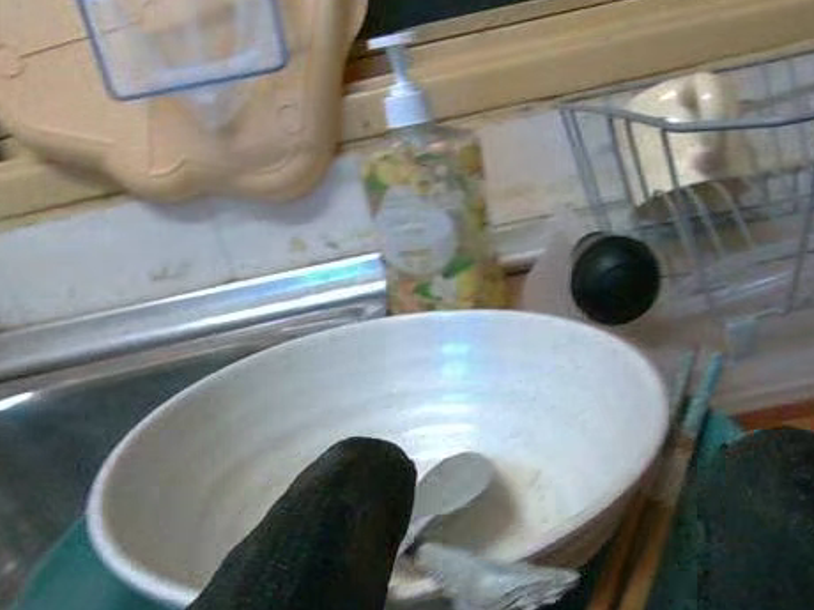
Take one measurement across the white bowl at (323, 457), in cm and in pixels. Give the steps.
Actual span ≈ 15.7 cm
Edge pixels: (94, 482), (666, 422)
Span in the image = √((666 − 94)² + (482 − 422)²) = 575 px
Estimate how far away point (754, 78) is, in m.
0.545
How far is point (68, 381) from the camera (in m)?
0.535
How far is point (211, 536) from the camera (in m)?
0.223
